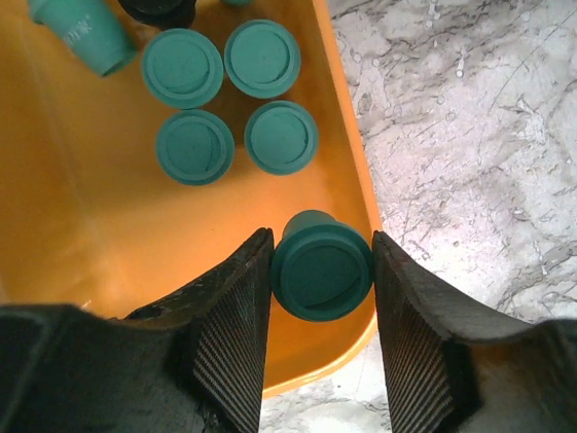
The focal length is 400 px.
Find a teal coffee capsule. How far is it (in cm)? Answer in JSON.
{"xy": [321, 273], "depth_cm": 13.0}
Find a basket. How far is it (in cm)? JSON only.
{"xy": [62, 178], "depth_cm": 21.4}
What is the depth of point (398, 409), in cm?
9.3
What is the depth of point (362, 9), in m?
0.237
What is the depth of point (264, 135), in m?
0.192
